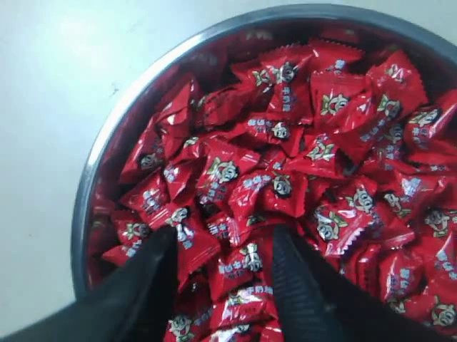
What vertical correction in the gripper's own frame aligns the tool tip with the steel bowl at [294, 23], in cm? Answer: 7.2 centimeters up.
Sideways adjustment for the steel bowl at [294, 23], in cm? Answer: 3.6 centimeters to the right.
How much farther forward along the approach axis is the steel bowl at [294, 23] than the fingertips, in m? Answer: Approx. 0.092 meters.
